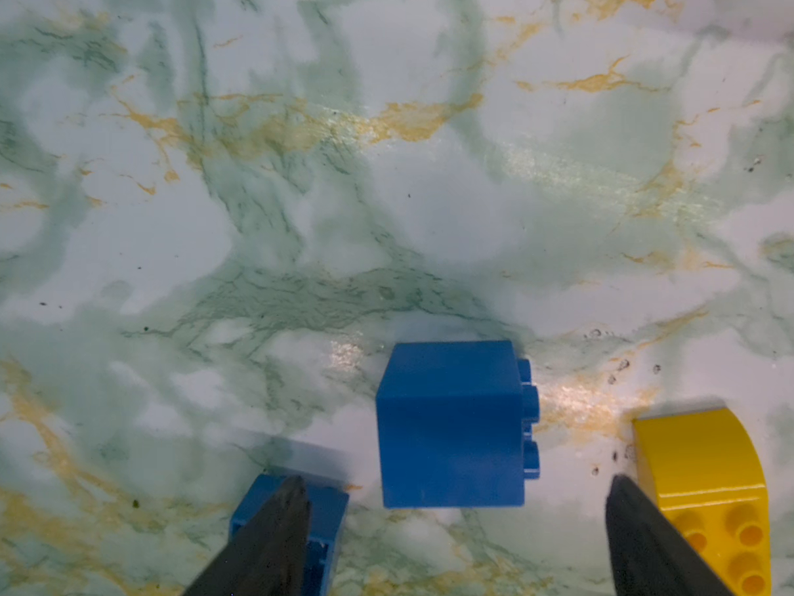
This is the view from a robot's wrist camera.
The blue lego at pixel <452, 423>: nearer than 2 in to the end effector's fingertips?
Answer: Yes.
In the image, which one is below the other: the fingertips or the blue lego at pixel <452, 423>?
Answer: The fingertips.
